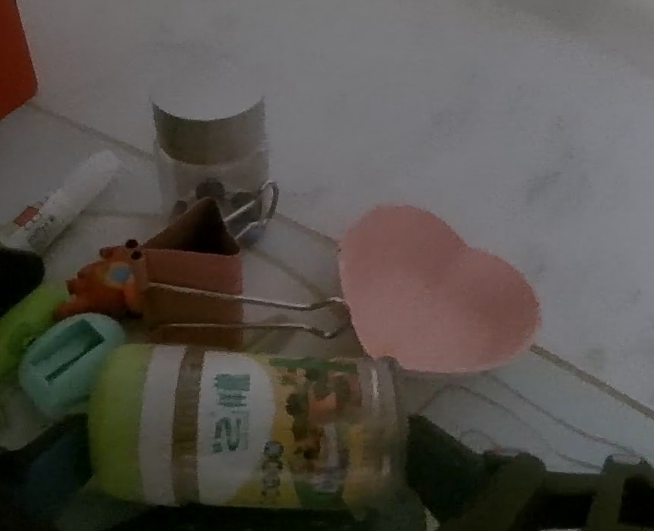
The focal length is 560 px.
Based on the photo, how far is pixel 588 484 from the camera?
84mm

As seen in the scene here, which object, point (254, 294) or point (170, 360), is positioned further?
point (254, 294)

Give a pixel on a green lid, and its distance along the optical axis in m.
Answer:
(116,425), 0.121 m

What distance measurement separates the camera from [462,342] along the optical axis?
0.181 m

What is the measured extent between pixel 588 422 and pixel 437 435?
10.2 cm

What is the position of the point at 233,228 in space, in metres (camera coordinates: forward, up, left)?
(0.203, 0.013, 0.034)

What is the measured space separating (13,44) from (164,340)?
18.8 cm

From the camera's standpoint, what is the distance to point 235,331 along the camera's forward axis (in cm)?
18.1

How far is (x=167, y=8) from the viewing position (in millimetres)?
342

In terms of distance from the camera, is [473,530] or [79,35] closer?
[473,530]

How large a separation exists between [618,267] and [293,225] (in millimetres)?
150

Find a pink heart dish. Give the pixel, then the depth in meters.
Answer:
(436, 298), 0.192 meters

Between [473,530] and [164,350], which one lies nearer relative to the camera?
[473,530]

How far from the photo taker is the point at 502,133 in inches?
11.19

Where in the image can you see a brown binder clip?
(198,260)

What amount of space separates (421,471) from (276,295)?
0.103 metres

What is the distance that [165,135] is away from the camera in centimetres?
17.2

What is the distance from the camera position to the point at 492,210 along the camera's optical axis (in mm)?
248

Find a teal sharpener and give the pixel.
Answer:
(70, 354)

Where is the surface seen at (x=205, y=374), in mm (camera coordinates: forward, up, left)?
(134, -27, 30)

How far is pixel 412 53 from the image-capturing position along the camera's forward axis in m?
0.325
